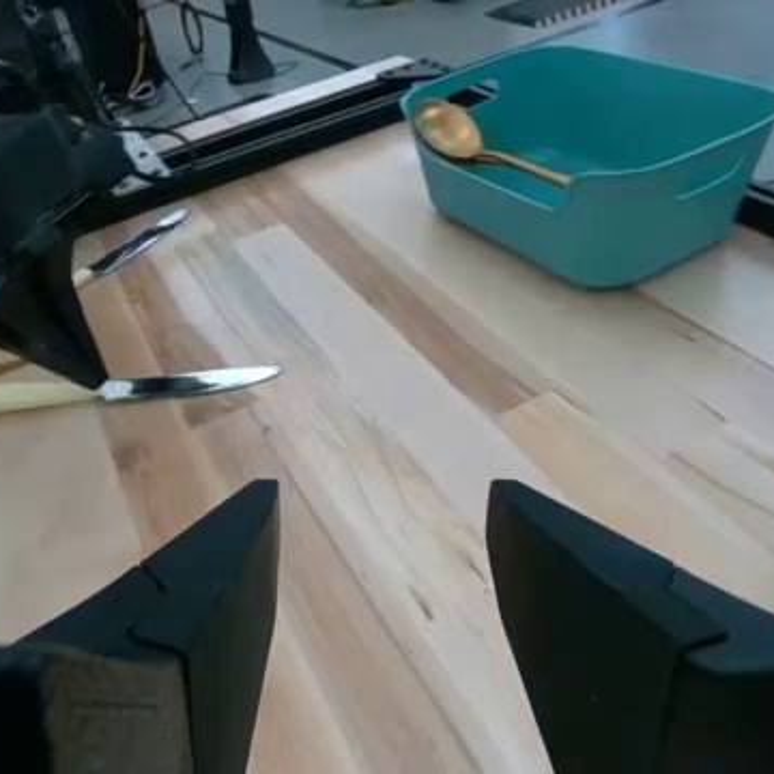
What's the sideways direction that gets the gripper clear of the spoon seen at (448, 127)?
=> Left
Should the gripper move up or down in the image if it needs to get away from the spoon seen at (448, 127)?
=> Down
